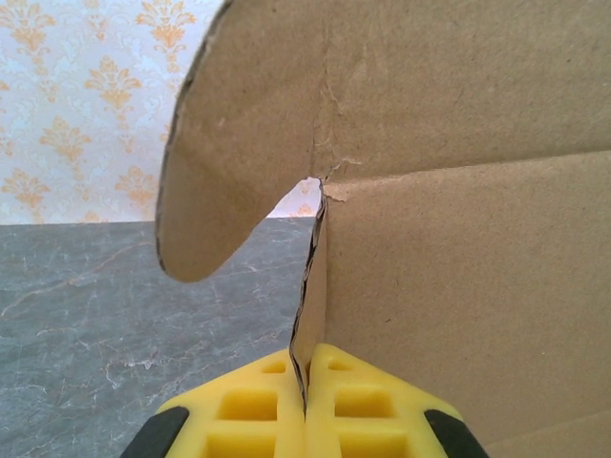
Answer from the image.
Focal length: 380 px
distance from camera to the point at <433, 354>, in mm?
Answer: approx. 117mm
Report the depth value at the point at <490, 244>. Use mm.
Answer: approx. 106mm
Tell me the distance from the camera to the point at <411, 321>. Use mm.
Answer: approx. 109mm
